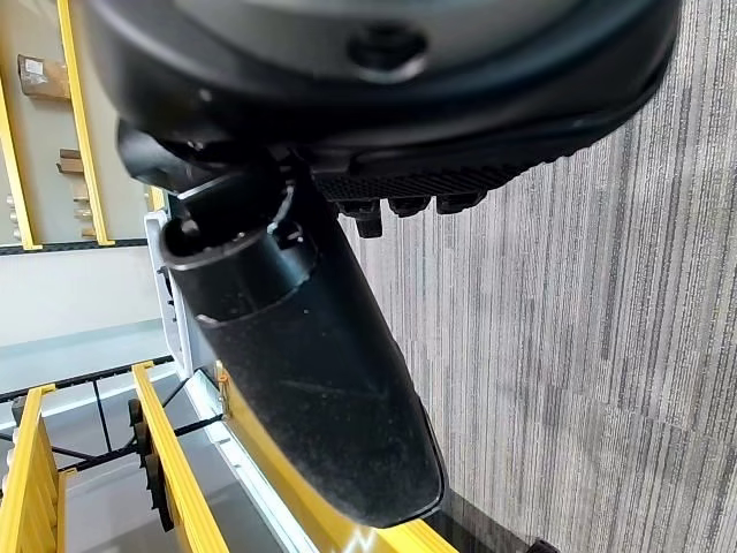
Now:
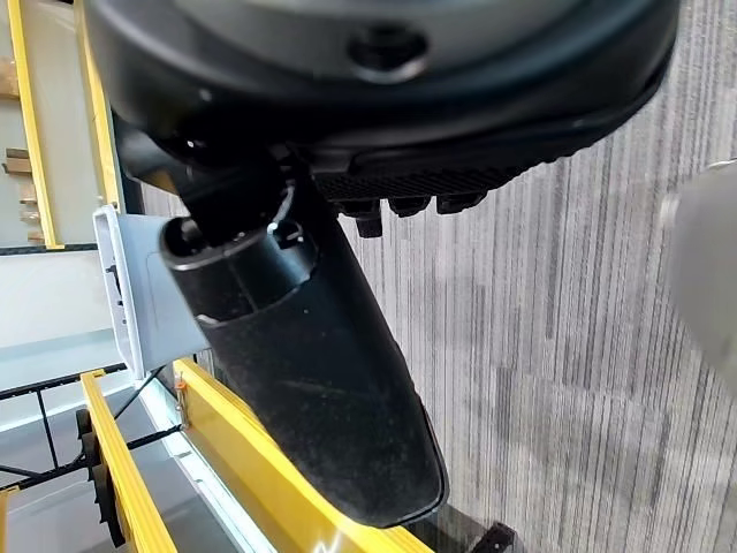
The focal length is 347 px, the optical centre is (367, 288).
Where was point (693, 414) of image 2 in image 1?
out of view
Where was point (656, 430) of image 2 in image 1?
[720, 462]
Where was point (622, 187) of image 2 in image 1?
[694, 204]
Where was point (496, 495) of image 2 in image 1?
[540, 513]
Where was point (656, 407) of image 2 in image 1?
[721, 439]
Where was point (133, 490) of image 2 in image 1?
[183, 482]
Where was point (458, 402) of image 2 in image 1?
[502, 416]
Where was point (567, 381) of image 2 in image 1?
[623, 405]
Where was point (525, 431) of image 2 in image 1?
[574, 451]
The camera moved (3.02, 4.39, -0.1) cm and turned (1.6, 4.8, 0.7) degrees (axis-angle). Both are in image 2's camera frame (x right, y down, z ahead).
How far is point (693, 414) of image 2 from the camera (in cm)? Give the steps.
Match in image 1: out of view, so can't triangulate
Depth ≈ 50.4 cm
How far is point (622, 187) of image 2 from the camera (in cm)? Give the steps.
Match in image 1: (694, 204)
Lens distortion: small
Without the rotation = (694, 204) rotated by (-1.6, -4.8, -0.7) degrees = (640, 216)
Disparity in y = 216 - 187 = 29 px
Pixels from centre = 216 - 288 = -72 px
Depth = (focal length × move down - pixels from centre × move ahead) / disparity = (347 × 4.39 - (-72) × (-0.1)) / 29 = (1523.33 - 7.2) / 29 = 1516.13 / 29 = 52.3 cm
